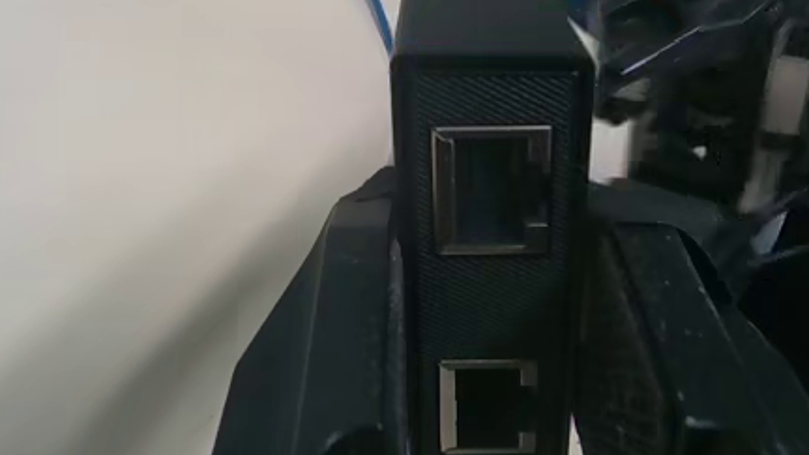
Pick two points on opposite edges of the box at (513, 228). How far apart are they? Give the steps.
Real size ≈ 2.1 cm
Edges: (397, 228), (587, 228)
Size in the image = 587 − 397 = 190 px
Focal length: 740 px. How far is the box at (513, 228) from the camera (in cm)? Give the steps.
Distance from the camera = focal length × real size ÷ size in the image = 740 × 2.1 ÷ 190 = 8.2 cm
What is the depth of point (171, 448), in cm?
19.2
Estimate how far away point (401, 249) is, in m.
0.08
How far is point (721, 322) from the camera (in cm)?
6.6
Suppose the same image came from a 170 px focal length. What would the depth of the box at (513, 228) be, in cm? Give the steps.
Distance from the camera = focal length × real size ÷ size in the image = 170 × 2.1 ÷ 190 = 1.9 cm
